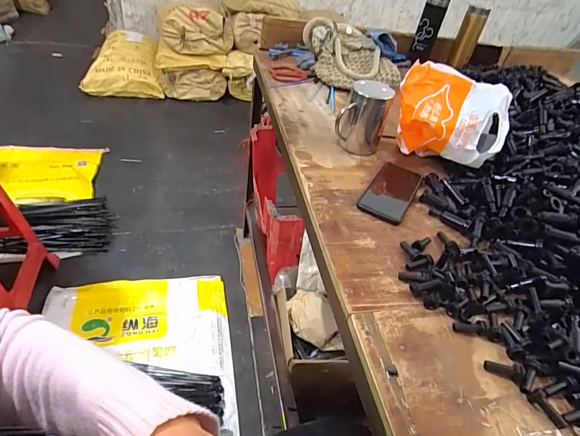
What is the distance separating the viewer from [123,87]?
2.10 m

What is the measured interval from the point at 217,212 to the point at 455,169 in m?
1.08

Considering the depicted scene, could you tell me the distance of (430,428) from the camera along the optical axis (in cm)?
35.6

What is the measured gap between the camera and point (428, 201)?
2.014 ft

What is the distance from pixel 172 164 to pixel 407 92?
4.559ft

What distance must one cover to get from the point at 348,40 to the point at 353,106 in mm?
433

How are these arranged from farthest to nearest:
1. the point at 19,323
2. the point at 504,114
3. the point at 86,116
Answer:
the point at 86,116, the point at 504,114, the point at 19,323

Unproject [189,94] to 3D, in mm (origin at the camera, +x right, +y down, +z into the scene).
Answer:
(-599, -739, 2199)

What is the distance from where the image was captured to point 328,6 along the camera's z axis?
234.5 centimetres

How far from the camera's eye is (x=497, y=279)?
494mm

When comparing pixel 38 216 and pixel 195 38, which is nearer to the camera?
pixel 38 216

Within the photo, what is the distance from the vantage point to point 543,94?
0.89 meters

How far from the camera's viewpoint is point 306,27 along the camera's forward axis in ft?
3.05

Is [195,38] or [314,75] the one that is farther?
[195,38]

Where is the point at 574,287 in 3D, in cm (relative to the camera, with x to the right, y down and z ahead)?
(37.9, 9.3, 49.0)

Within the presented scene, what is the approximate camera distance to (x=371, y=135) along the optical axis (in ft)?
2.33

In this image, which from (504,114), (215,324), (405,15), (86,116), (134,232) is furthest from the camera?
(405,15)

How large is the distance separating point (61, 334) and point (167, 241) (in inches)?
45.78

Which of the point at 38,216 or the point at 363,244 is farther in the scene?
the point at 38,216

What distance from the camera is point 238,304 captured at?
1.30 m

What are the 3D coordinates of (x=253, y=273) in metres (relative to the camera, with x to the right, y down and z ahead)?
(-0.134, 0.206, 1.359)

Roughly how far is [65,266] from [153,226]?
1.107 feet

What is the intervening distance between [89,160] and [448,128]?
1552 millimetres
